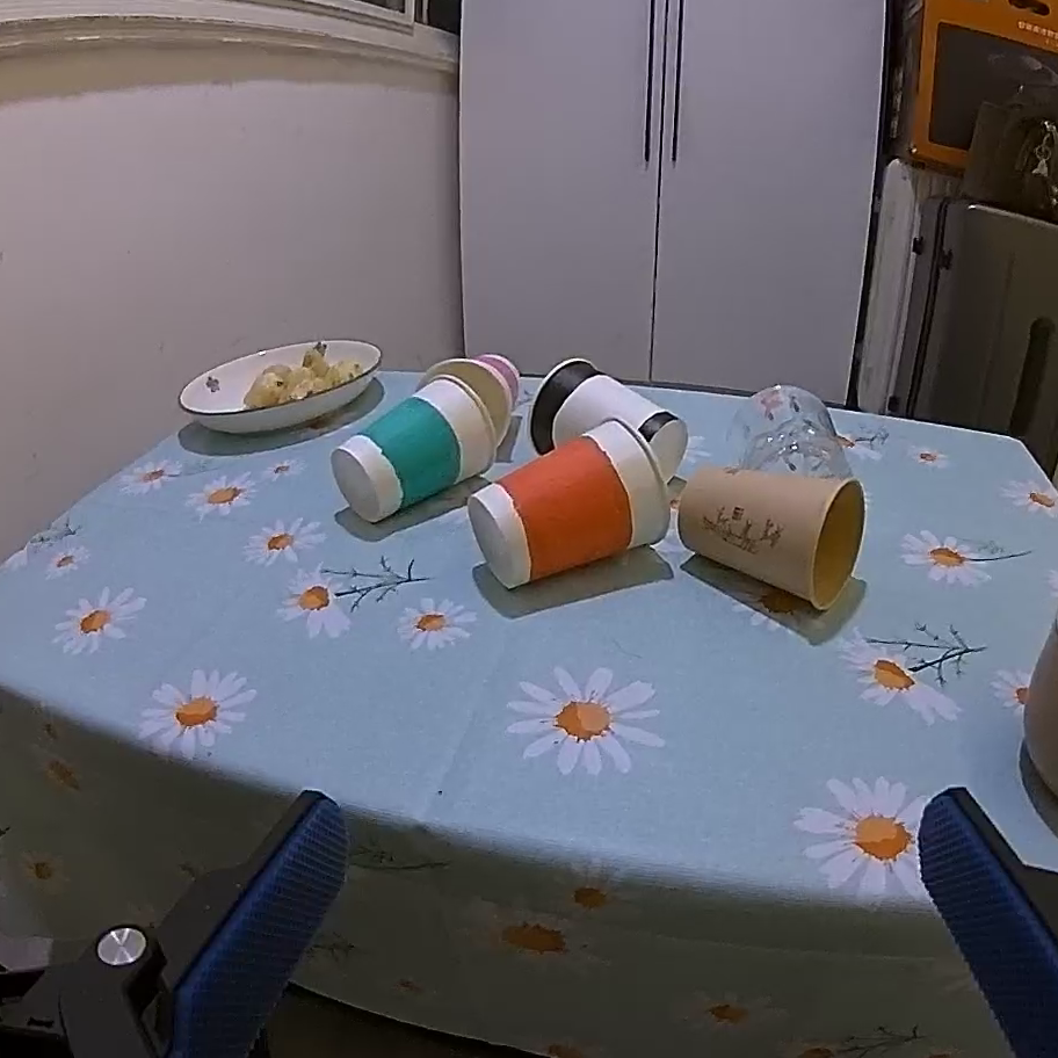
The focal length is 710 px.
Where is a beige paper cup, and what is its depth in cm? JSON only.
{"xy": [788, 531], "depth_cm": 34.5}
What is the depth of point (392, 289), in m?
1.416
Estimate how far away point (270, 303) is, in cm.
102.6
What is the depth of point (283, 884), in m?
0.087
